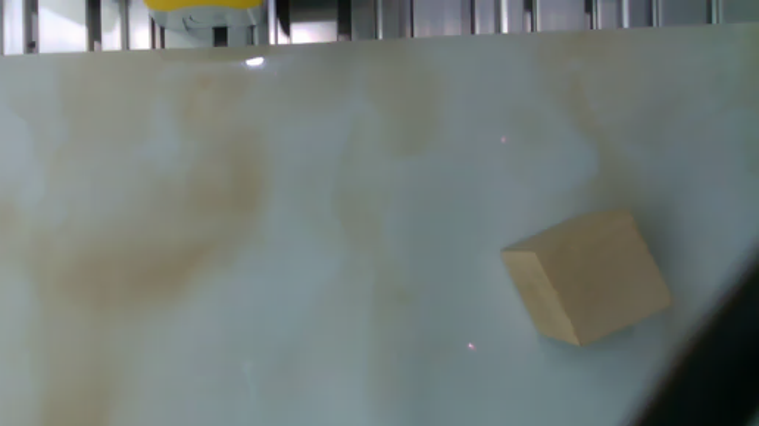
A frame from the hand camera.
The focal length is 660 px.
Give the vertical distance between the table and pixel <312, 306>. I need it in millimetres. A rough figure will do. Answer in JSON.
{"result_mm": 0}
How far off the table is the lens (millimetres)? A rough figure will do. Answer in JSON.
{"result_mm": 424}
